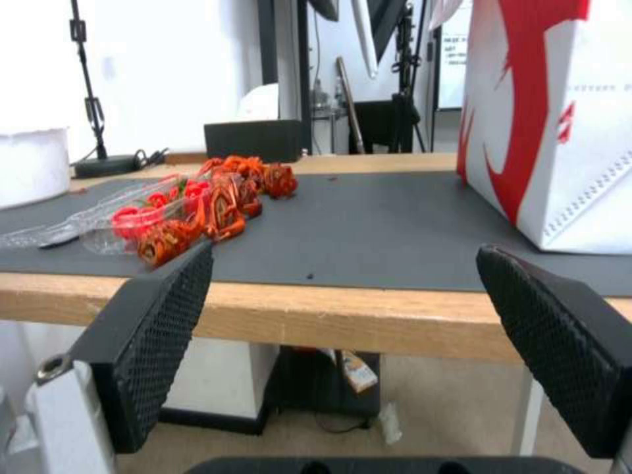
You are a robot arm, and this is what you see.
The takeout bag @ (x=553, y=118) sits 9.3 inches from the camera.
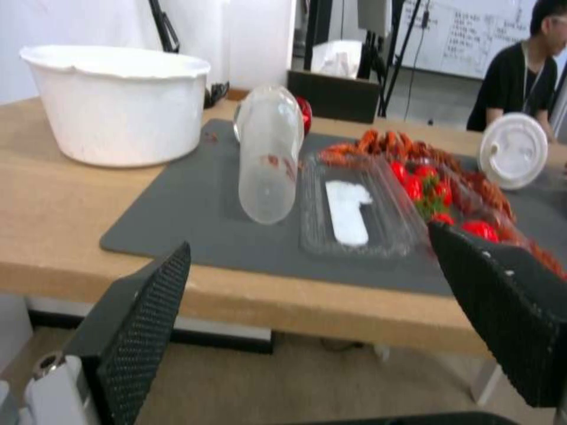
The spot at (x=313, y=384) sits 42.0 inches from the camera.
